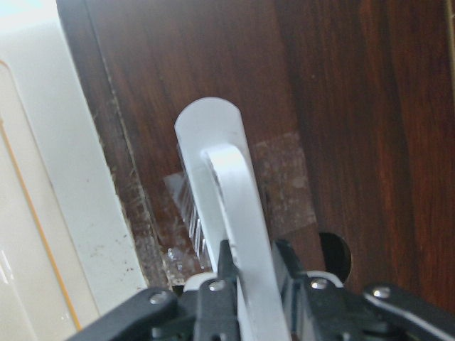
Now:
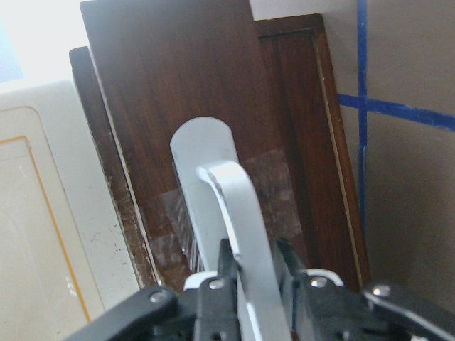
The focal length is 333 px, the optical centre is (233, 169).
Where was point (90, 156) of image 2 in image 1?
[87, 135]
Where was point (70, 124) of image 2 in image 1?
[57, 87]
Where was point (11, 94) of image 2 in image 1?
out of view
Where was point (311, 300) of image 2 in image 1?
on the gripper
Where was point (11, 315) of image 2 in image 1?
out of view
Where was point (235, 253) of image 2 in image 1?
moved
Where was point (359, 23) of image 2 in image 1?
out of view
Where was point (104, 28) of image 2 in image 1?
out of view
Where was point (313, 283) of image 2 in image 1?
on the gripper
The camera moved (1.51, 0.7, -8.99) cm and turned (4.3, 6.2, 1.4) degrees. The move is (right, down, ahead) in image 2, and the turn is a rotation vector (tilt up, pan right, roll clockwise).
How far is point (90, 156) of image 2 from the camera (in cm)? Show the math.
Match in image 1: (87, 135)
Lens distortion: small
Corrected for the turn = (87, 135) rotated by (-4.3, -6.2, -1.4) degrees = (42, 163)
Disparity in x = 42 - 90 = -48 px
Pixels from centre = 42 - 233 = -191 px
Depth = (focal length * move right - pixels from centre * move ahead) / disparity = (333 * 1.51 - (-191) * (-8.99)) / (-48) = (502.83 - 1717.09) / (-48) = -1214.26 / (-48) = 25.3 cm
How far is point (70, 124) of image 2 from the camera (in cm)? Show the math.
Match in image 1: (57, 87)
Lens distortion: small
Corrected for the turn = (57, 87) rotated by (-4.3, -6.2, -1.4) degrees = (9, 114)
Disparity in x = 9 - 70 = -61 px
Pixels from centre = 9 - 233 = -224 px
Depth = (focal length * move right - pixels from centre * move ahead) / disparity = (333 * 1.51 - (-224) * (-8.99)) / (-61) = (502.83 - 2013.76) / (-61) = -1510.93 / (-61) = 24.8 cm
